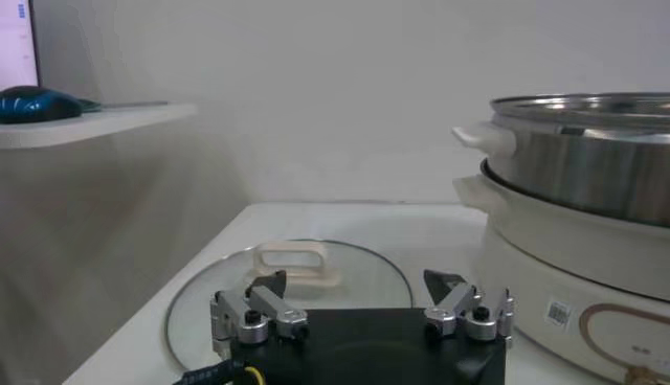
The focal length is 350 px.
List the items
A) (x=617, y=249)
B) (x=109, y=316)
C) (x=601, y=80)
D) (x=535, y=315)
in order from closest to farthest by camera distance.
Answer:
(x=617, y=249) < (x=535, y=315) < (x=601, y=80) < (x=109, y=316)

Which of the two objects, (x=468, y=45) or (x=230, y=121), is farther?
(x=230, y=121)

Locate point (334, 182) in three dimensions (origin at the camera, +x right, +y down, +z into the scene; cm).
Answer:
(-0.8, -2.7, 70.0)

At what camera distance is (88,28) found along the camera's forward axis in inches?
25.43

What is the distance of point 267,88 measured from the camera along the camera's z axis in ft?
2.136

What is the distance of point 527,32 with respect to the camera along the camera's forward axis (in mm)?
579

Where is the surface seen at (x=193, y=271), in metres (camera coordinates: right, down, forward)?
(-0.201, 0.105, 0.474)

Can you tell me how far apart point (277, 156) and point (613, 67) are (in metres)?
0.621

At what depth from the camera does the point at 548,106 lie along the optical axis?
0.421 metres

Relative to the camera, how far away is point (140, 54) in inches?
25.70

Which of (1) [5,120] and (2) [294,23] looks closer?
(1) [5,120]

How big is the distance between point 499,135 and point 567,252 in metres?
0.112

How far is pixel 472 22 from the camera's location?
0.582m

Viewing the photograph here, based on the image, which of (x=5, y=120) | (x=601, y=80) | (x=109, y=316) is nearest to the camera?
(x=5, y=120)

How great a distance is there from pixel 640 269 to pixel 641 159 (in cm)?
8.0

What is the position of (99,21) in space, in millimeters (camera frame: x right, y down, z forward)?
(-449, -328, 640)

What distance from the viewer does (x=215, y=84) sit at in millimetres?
657

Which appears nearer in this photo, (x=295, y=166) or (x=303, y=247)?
(x=303, y=247)

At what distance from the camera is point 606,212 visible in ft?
0.795

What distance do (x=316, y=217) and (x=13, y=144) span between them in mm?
429

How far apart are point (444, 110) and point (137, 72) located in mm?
593

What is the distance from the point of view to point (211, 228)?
75.8cm

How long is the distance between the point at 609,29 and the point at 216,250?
735mm
